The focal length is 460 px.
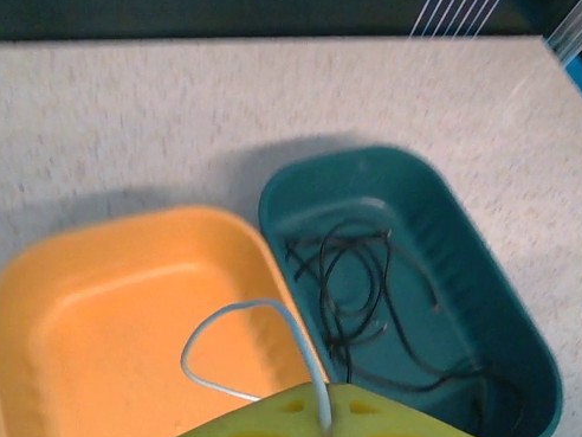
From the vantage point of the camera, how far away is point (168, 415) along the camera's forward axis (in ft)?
0.968

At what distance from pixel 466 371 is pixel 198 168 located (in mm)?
279

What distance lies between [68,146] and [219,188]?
123 millimetres

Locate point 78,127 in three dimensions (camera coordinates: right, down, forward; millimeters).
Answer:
(-174, -75, 393)

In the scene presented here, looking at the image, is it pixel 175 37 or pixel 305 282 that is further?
pixel 175 37

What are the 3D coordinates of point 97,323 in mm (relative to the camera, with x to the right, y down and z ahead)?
(-129, 71, 313)

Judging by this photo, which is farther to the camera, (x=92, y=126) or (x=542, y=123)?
(x=542, y=123)

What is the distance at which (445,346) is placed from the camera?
1.199 ft

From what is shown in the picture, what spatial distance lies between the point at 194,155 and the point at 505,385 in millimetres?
317

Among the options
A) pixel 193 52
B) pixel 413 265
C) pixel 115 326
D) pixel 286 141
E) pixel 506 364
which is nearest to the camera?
pixel 115 326

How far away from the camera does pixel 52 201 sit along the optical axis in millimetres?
354

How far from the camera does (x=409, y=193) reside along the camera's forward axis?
39.8cm

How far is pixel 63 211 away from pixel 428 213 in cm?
28.9

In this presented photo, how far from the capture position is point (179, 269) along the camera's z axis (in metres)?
0.341

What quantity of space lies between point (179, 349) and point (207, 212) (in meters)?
0.097

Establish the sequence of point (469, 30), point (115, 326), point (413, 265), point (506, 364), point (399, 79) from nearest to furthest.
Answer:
1. point (115, 326)
2. point (506, 364)
3. point (413, 265)
4. point (399, 79)
5. point (469, 30)

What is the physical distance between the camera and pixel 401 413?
74 mm

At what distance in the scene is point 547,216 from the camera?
1.564 feet

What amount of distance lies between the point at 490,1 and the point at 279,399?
0.638 metres

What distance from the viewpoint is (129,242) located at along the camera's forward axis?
0.302 m

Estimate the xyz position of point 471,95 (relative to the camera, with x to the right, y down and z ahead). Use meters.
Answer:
(0.218, -0.149, 0.549)

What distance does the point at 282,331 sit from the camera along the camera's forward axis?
298mm

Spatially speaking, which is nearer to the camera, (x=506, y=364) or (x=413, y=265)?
(x=506, y=364)
